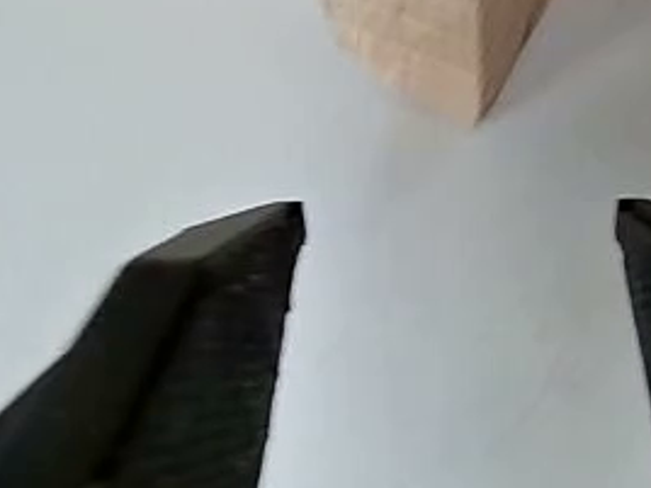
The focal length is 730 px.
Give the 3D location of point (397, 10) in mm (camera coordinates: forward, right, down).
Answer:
(109, 11, -35)

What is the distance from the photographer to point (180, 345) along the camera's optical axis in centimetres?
6.8

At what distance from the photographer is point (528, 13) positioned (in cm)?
12.0

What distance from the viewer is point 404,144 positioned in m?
0.128

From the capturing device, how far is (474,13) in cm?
9.5

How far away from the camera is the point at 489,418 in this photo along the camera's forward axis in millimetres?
102

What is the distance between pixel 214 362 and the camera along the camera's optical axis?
2.99 inches

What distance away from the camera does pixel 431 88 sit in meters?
0.125

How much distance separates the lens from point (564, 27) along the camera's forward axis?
126 mm

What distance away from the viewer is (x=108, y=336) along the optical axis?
7.1 centimetres
